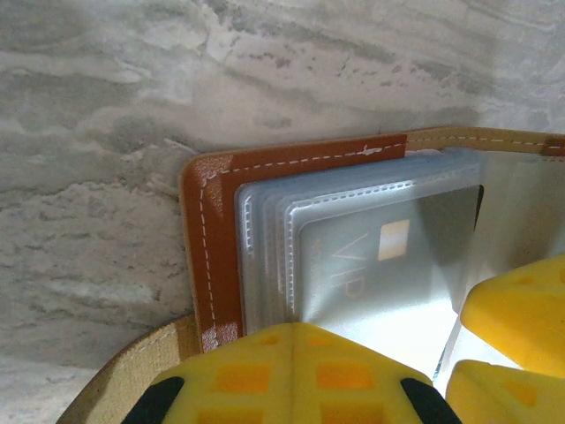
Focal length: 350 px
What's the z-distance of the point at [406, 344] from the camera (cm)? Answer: ~11.4 cm
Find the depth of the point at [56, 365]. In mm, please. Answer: ~78 mm
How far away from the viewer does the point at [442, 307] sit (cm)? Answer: ~11.4 cm
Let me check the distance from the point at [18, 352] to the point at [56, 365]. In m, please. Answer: ~0.008 m
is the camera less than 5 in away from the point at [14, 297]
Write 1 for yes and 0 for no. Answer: 1
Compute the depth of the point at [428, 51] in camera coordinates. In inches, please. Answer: ~3.3 in
